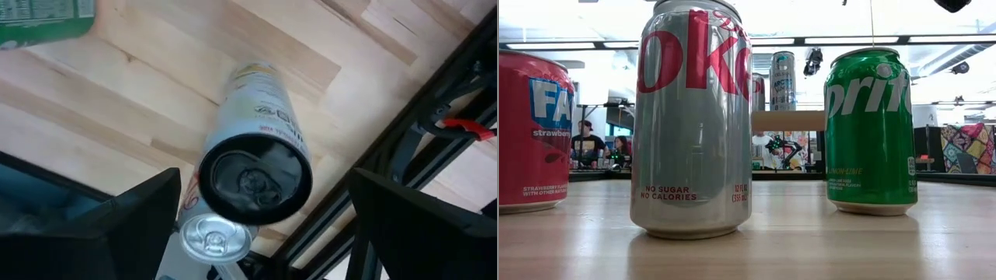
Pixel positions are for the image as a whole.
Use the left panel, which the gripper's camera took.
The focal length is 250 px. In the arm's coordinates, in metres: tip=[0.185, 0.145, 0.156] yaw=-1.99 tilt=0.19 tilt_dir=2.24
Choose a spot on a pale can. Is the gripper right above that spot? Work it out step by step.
Pale can: at (248, 116)
Going straight down, the gripper lands at: (271, 164)
Offset right in the image ≈ -0.012 m
Offset up in the image ≈ 0.018 m
Image right, in the arm's axes = (cos(yaw), sin(yaw)) = (cos(-1.99), sin(-1.99)) = (-0.407, -0.913)
Image up, in the arm's axes = (-sin(yaw), cos(yaw)) = (0.913, -0.407)
Move = offset right × image right + offset up × image up = -0.012 × (-0.407, -0.913) + 0.018 × (0.913, -0.407) = (0.021, 0.004) m
Goal = tip + move = (0.185, 0.145) + (0.021, 0.004) = (0.206, 0.149) m
Length of the move = √(0.021² + 0.004²) = 0.021 m
Lined up (within 0.02 m)? 0.021 ≥ 0.02, so no
